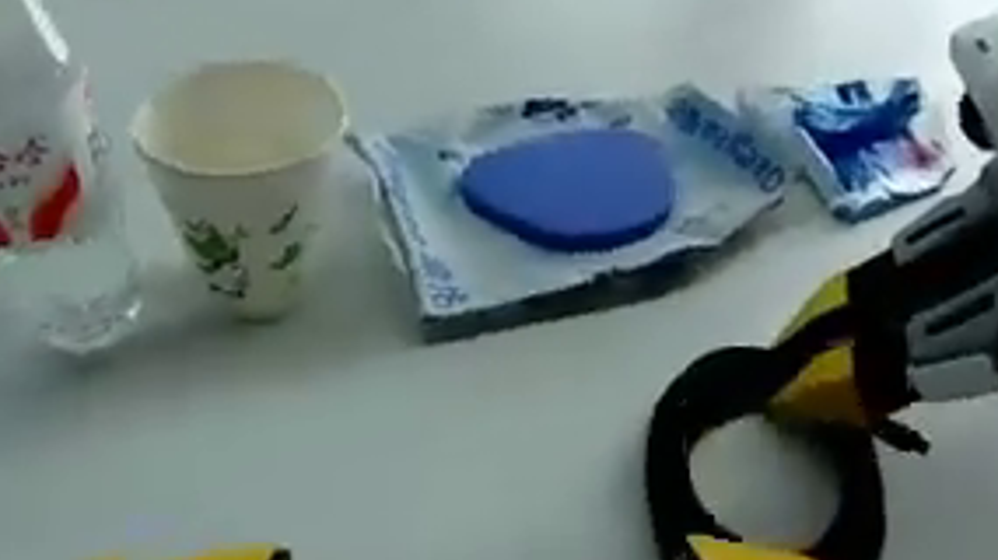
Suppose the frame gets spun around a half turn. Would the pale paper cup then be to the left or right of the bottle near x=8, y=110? left
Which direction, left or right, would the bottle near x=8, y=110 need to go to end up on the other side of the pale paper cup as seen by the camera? right
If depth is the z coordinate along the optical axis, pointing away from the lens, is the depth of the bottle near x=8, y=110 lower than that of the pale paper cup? yes
